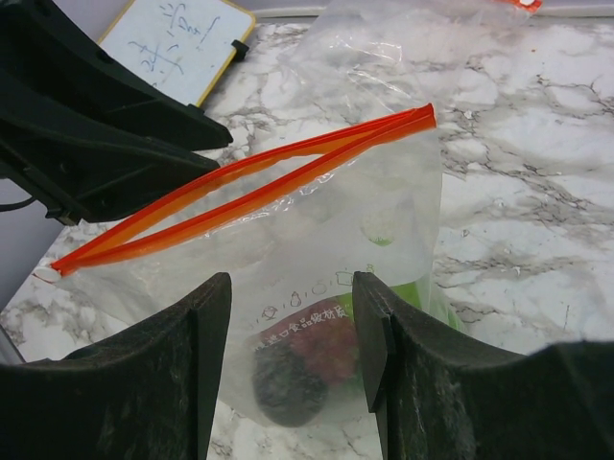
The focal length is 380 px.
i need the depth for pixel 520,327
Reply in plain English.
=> Estimated at 31.7 centimetres.
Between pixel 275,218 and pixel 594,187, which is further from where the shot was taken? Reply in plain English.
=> Pixel 594,187 is the more distant one.
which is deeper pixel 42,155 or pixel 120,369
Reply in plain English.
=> I think pixel 42,155.
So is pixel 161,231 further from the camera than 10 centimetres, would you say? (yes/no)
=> Yes
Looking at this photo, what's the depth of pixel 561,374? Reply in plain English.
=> The depth is 3.5 centimetres.
